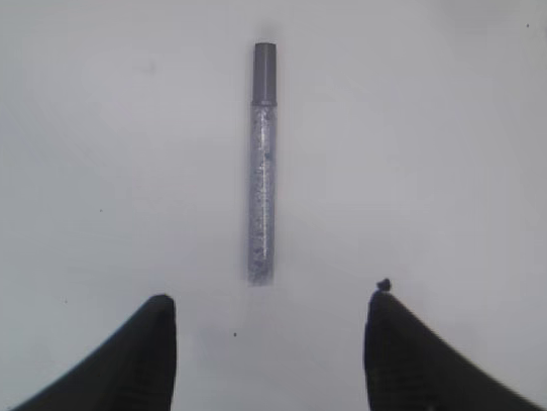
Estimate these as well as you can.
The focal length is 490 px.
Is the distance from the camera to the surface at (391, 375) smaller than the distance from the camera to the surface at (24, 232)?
Yes.
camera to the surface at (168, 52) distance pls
About 26.1 cm.
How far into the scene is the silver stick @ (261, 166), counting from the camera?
About 26.3 cm.
